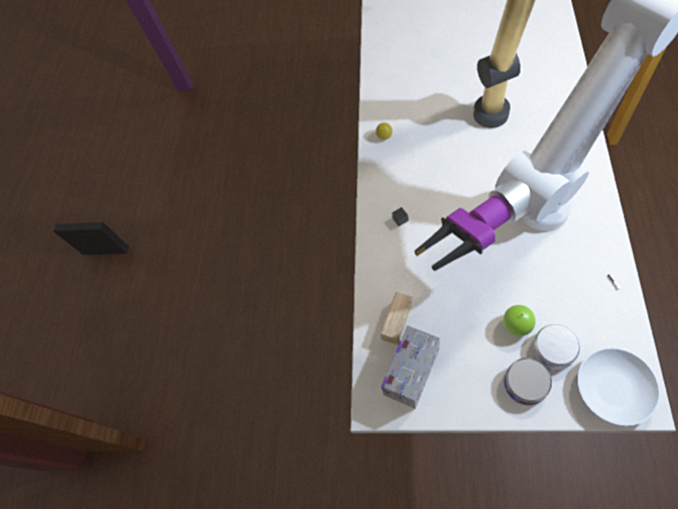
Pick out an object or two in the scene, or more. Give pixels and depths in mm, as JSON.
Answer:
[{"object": "block", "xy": [397, 318], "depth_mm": 1063}, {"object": "can", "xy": [556, 346], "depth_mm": 995}, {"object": "box", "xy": [411, 367], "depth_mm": 979}]

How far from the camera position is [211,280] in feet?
7.569

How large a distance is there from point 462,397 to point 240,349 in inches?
51.14

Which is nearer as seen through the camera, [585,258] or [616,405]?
[616,405]

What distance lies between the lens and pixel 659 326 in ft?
6.341

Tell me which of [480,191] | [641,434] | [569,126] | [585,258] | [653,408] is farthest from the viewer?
[641,434]

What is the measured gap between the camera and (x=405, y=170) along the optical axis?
127.6cm

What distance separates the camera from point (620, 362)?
987 millimetres

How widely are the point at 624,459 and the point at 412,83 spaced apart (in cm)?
143.9

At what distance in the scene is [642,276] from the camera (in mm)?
2031

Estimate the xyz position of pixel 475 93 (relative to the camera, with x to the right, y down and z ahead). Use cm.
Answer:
(35.6, -42.0, 135.5)

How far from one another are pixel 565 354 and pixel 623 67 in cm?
52.0

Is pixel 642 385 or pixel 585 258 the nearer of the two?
pixel 642 385

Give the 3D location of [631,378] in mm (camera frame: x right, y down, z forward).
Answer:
(558, 236, 977)

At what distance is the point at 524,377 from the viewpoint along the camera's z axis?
0.979m

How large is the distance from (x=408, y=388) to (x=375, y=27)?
105.9cm

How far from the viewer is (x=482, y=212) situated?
854 mm

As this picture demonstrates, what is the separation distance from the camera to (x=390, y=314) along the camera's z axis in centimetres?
106.9
